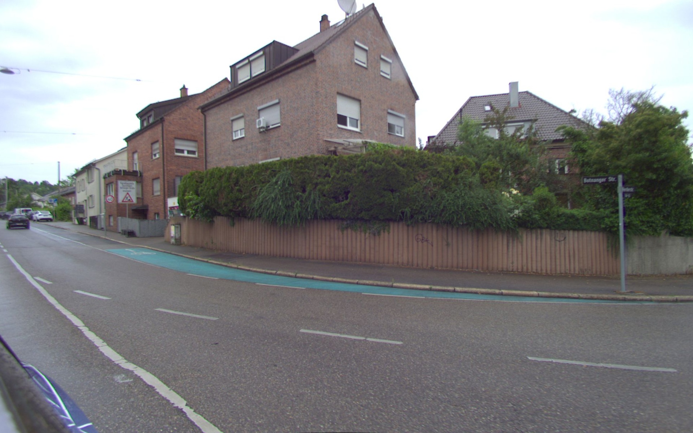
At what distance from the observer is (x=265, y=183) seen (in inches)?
572

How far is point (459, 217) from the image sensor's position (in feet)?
40.9

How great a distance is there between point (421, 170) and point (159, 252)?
43.4 ft

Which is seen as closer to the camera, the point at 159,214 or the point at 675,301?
the point at 675,301

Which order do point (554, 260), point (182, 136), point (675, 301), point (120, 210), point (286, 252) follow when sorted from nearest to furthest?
point (675, 301)
point (554, 260)
point (286, 252)
point (182, 136)
point (120, 210)

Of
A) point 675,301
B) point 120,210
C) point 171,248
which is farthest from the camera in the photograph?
point 120,210

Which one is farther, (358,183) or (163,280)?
(358,183)

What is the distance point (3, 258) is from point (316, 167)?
43.7ft

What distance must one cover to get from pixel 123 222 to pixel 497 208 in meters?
27.4

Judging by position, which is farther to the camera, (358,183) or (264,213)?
(264,213)

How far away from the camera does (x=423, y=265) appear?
13.0m

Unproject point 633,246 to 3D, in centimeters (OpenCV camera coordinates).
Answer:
(1061, 109, 1304)

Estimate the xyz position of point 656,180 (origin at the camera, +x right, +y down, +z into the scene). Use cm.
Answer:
(1097, -118, 1252)

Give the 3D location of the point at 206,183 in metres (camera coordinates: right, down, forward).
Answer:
(-6.29, -1.43, 16.82)

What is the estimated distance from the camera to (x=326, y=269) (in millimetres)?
12338

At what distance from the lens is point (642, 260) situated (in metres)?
13.2

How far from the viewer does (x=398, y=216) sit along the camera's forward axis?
12925mm

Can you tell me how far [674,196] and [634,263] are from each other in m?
2.67

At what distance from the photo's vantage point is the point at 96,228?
34.5 m

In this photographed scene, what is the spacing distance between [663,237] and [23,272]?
21.8 m

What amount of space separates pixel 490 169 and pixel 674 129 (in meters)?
6.70

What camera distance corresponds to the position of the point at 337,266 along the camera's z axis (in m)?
13.0

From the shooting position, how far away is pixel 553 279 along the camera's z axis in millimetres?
11393
